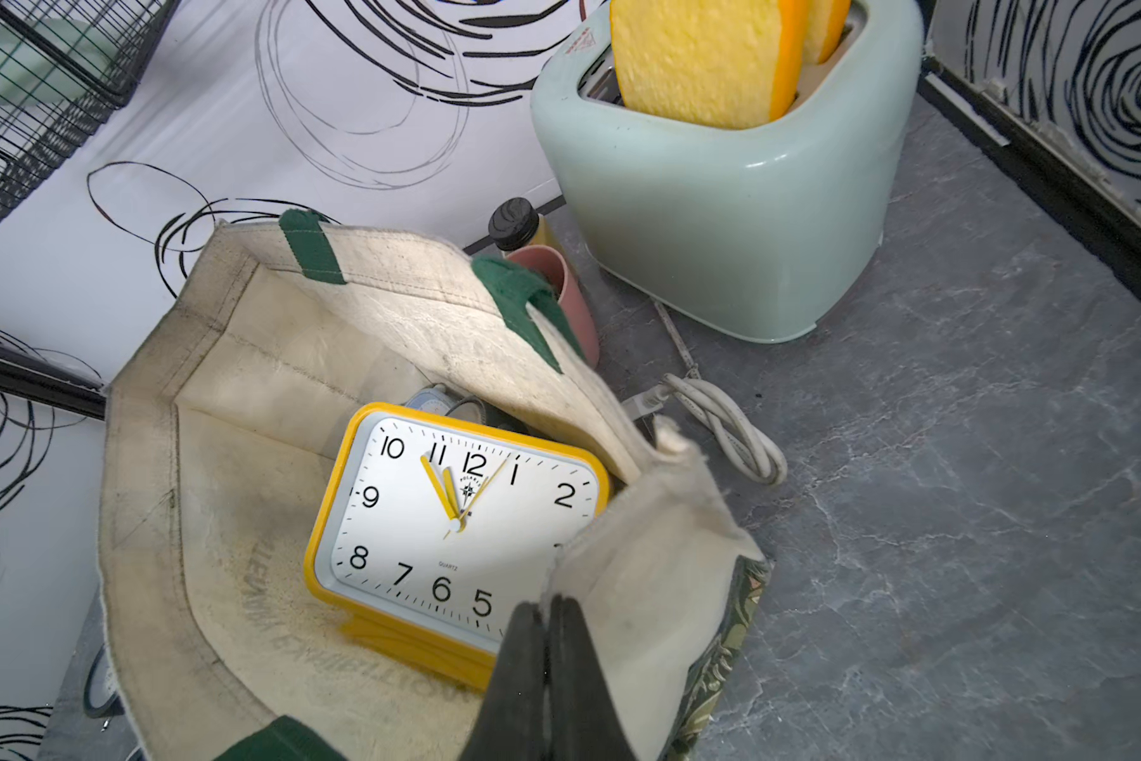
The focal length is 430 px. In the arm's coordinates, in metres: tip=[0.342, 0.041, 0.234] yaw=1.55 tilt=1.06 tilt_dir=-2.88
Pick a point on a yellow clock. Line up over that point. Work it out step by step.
Yellow clock: at (457, 503)
Going straight down, the gripper lands at: (704, 638)
Offset right in the image ≈ -0.091 m
Offset up in the image ≈ 0.055 m
Image right, in the arm's axes = (cos(yaw), sin(yaw)) = (cos(1.55), sin(1.55)) = (0.021, 1.000)
Image up, in the arm's axes = (-sin(yaw), cos(yaw)) = (-1.000, 0.021)
Move = offset right × image right + offset up × image up = -0.091 × (0.021, 1.000) + 0.055 × (-1.000, 0.021) = (-0.057, -0.090) m
Target = tip + move = (0.342, 0.041) + (-0.057, -0.090) = (0.285, -0.049) m
Length of the move = √((-0.057)² + (-0.090)²) = 0.107 m
Lined up before the move (within 0.02 m)? 0.107 ≥ 0.02, so no
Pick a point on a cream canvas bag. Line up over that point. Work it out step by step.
Cream canvas bag: at (317, 321)
Going straight down, the gripper lands at: (704, 638)
Offset right in the image ≈ -0.224 m
Offset up in the image ≈ 0.193 m
Image right, in the arm's axes = (cos(yaw), sin(yaw)) = (cos(1.55), sin(1.55)) = (0.021, 1.000)
Image up, in the arm's axes = (-sin(yaw), cos(yaw)) = (-1.000, 0.021)
Move = offset right × image right + offset up × image up = -0.224 × (0.021, 1.000) + 0.193 × (-1.000, 0.021) = (-0.198, -0.220) m
Target = tip + move = (0.342, 0.041) + (-0.198, -0.220) = (0.144, -0.179) m
Length of the move = √((-0.198)² + (-0.220)²) = 0.296 m
Lined up before the move (within 0.02 m)? 0.296 ≥ 0.02, so no
